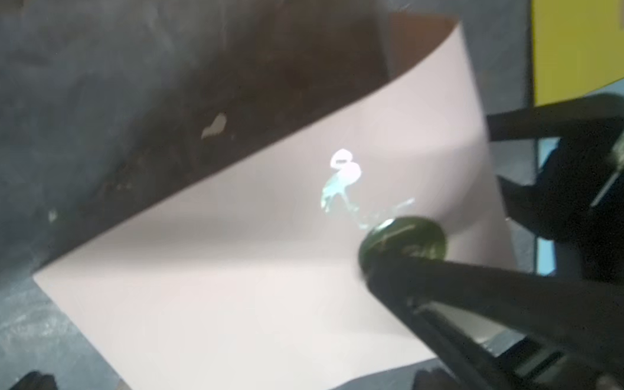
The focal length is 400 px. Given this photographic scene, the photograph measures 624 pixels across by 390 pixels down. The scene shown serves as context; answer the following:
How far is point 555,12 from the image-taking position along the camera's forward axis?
26.4 centimetres

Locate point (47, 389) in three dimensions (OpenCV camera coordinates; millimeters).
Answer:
(-60, 41, 83)

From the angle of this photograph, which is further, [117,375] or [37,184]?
[117,375]

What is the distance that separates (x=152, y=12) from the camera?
0.123m

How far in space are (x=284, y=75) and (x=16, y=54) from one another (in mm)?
97

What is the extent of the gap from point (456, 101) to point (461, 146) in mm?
15

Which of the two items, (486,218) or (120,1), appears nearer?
(120,1)

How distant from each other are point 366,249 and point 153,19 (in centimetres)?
10.6

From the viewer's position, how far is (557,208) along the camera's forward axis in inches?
8.34

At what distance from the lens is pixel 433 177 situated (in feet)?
0.484

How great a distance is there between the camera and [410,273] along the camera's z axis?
0.470 feet

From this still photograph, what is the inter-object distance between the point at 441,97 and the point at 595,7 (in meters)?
0.218

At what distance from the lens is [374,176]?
138 millimetres

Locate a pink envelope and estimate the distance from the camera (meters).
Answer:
[221, 308], 0.139 meters

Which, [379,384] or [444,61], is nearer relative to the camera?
[444,61]

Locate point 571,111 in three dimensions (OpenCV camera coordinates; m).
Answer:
(0.109, -0.035, 0.195)

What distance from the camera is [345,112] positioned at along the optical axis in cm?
12.6

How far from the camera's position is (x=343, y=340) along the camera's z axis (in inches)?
6.51
